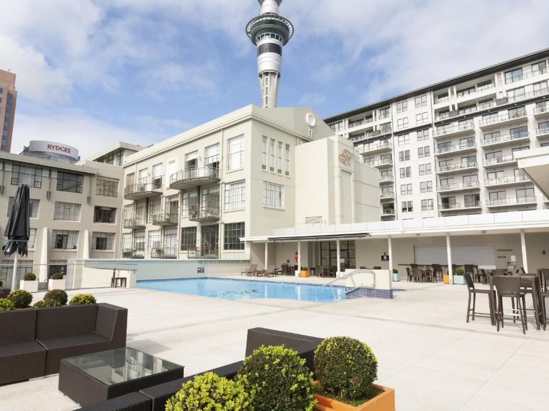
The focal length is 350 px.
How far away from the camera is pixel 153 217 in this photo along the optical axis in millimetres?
35584

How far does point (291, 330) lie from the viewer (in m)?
6.84

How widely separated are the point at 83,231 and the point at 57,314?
3632 cm

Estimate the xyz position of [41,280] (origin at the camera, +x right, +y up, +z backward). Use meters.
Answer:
(-20.44, -6.59, -30.63)

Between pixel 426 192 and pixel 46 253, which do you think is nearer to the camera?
pixel 46 253

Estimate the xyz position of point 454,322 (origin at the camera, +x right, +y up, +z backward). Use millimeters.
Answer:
(3910, -2557, -7713)

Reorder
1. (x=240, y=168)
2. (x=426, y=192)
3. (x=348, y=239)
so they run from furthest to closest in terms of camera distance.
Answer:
1. (x=426, y=192)
2. (x=240, y=168)
3. (x=348, y=239)

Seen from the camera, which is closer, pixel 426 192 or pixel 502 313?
pixel 502 313

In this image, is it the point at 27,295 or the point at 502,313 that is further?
the point at 502,313

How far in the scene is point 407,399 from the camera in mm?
3535

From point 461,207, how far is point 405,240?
71.3 feet

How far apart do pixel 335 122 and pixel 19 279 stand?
156 feet

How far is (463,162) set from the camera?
44.0 metres

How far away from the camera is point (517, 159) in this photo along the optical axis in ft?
20.0

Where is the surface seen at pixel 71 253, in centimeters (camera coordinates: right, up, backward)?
(-2091, -496, -3602)

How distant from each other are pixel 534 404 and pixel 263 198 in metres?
25.8

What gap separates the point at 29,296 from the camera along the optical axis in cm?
593

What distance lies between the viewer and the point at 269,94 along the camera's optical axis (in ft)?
174

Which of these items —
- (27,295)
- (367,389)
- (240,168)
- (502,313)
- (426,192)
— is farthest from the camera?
(426,192)

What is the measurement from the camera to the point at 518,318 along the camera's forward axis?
7902mm

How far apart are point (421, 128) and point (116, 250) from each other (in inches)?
1654

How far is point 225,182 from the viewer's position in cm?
3005

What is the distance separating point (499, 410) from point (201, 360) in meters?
3.49
